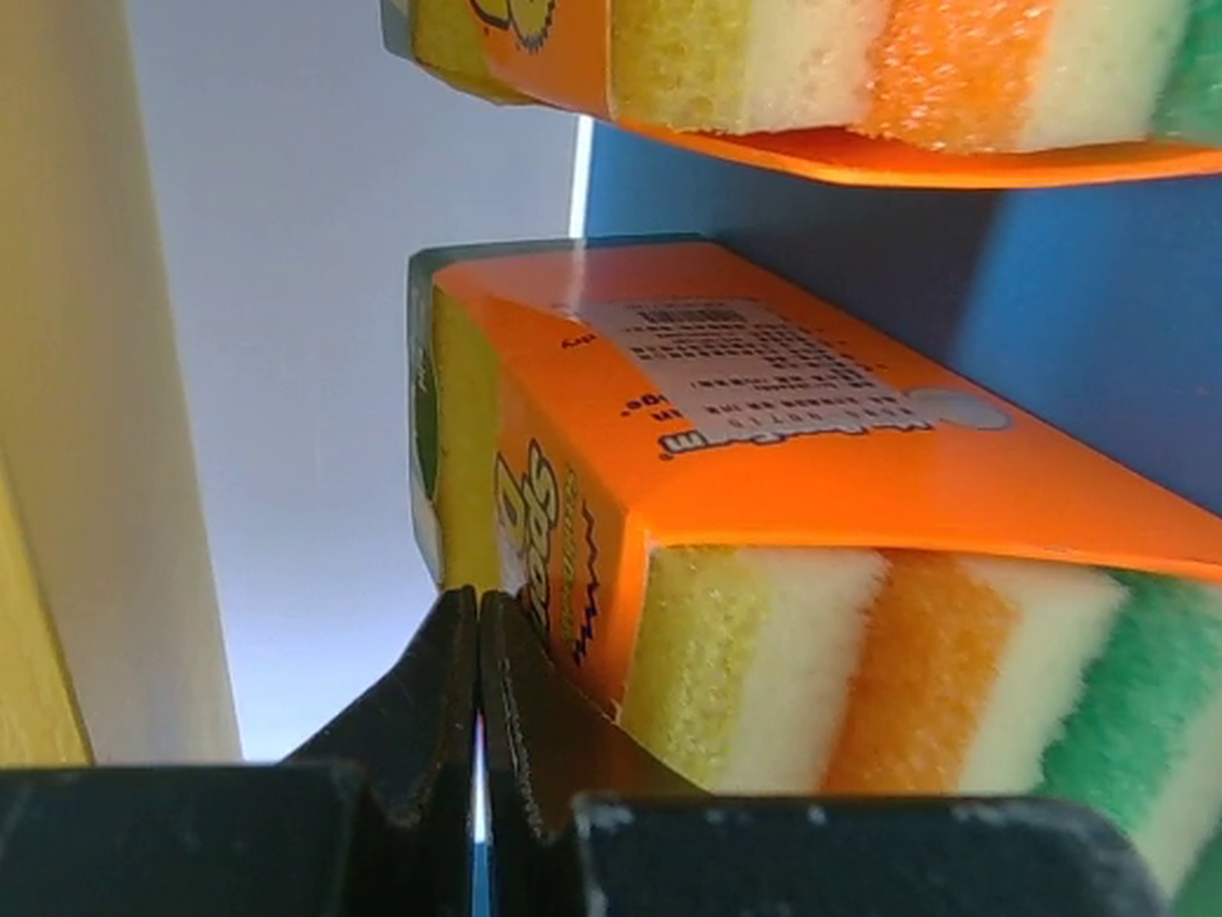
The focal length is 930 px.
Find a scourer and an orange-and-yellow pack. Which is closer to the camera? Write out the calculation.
Scourer: pixel (1136, 758), depth ≈ 9.9 cm
Orange-and-yellow pack: pixel (666, 396), depth ≈ 12.2 cm
Compare the depths: 9.9 < 12.2
Answer: scourer
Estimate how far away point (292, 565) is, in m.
0.402
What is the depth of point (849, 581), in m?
0.094
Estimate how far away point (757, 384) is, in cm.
12.7
